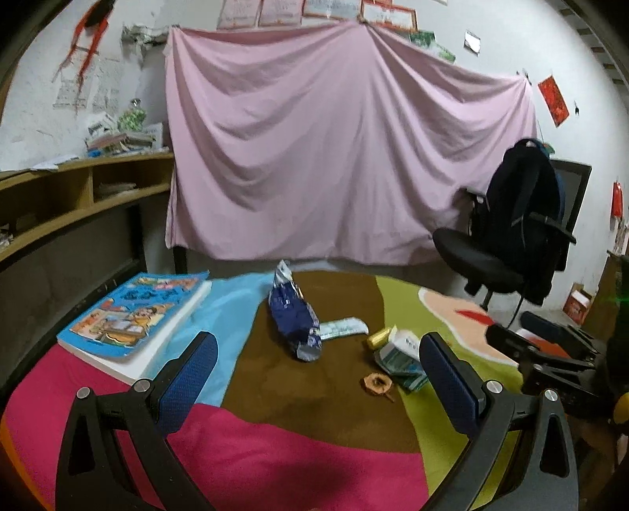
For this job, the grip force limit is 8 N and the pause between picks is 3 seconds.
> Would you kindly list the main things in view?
Book, wrappers, colourful cloth, chair, backpack, hanging sheet, grippers
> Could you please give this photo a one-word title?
Bedroom
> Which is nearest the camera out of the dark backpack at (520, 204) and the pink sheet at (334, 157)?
the dark backpack
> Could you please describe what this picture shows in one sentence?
Robot grippers reach over a colourful cloth holding a book and some small packages, with a pink sheet hanging on the wall and a black chair with a backpack behind.
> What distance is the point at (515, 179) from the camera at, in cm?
58cm
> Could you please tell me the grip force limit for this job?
8 N
